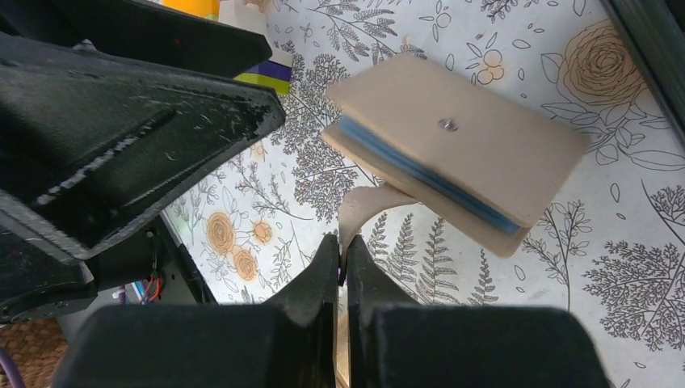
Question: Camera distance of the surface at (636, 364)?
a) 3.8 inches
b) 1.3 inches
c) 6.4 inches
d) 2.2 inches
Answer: c)

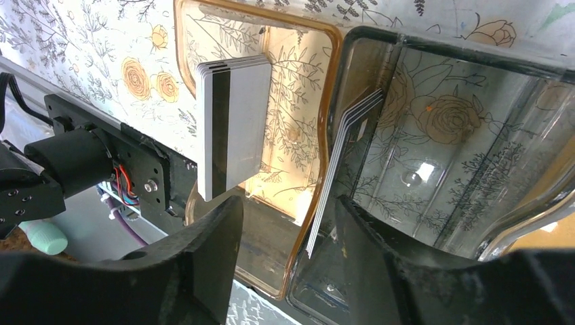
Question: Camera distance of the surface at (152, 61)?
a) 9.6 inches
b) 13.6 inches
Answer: a)

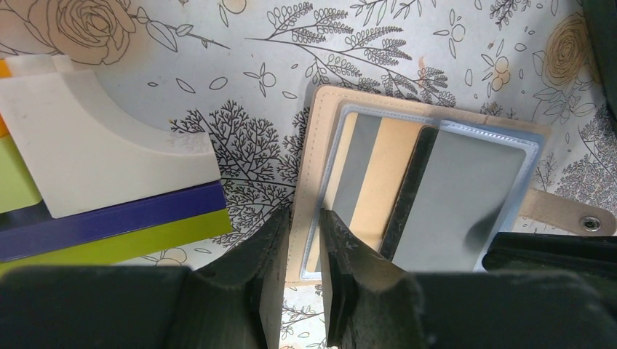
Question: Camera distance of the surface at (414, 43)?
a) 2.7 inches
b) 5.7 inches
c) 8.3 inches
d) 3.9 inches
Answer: b)

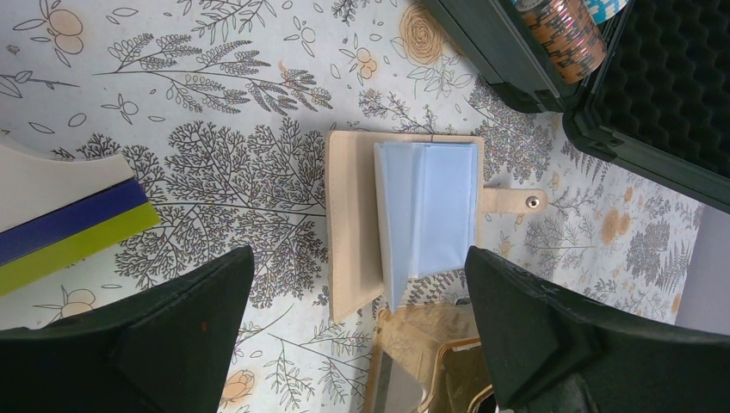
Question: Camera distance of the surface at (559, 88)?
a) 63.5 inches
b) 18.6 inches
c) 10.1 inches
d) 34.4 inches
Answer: c)

